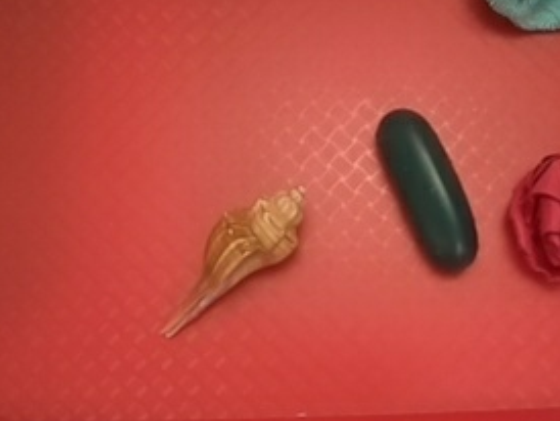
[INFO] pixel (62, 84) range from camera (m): 0.332
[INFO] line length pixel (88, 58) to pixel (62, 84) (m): 0.017
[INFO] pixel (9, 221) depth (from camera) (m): 0.322
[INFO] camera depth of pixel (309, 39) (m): 0.322
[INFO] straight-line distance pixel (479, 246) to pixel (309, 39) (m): 0.124
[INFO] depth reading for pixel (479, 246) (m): 0.293
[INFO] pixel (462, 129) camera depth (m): 0.305
